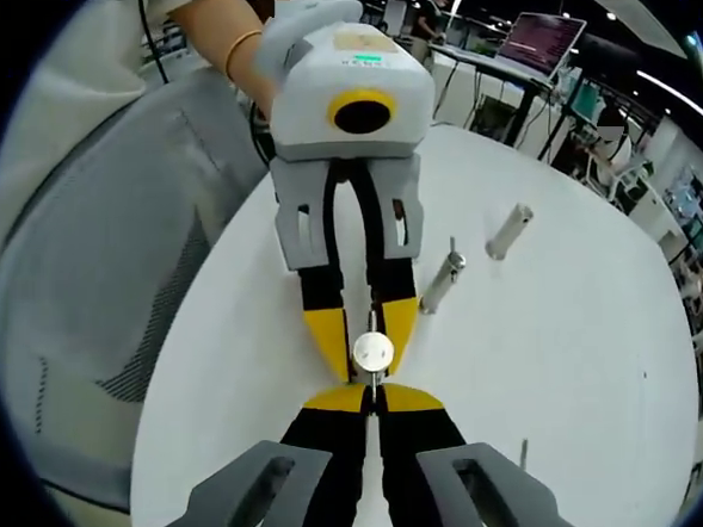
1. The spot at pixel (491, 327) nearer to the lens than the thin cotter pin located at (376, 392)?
No
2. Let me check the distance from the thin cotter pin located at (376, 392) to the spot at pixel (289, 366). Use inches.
3.1in
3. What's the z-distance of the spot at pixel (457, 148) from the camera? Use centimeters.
37.7cm
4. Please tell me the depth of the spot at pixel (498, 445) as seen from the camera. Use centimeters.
12.9cm
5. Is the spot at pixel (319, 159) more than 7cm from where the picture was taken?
Yes
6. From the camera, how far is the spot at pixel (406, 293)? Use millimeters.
133mm
